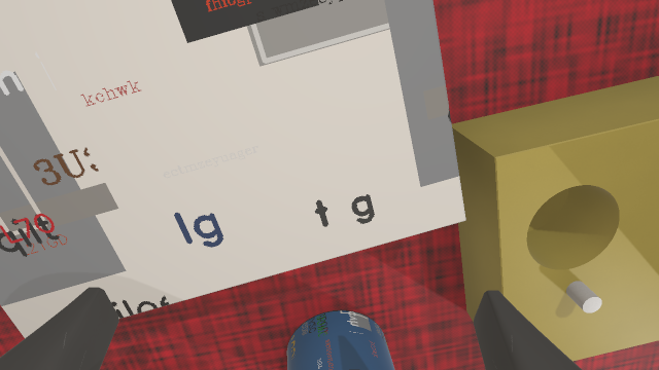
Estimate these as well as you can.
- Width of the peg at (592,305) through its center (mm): 10 millimeters
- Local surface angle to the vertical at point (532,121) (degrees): 0°
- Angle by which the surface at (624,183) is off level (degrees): 0°
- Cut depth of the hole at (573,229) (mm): 39 millimeters
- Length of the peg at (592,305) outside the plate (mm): 13 millimeters
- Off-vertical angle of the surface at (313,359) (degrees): 0°
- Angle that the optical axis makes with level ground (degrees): 67°
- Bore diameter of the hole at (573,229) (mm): 45 millimeters
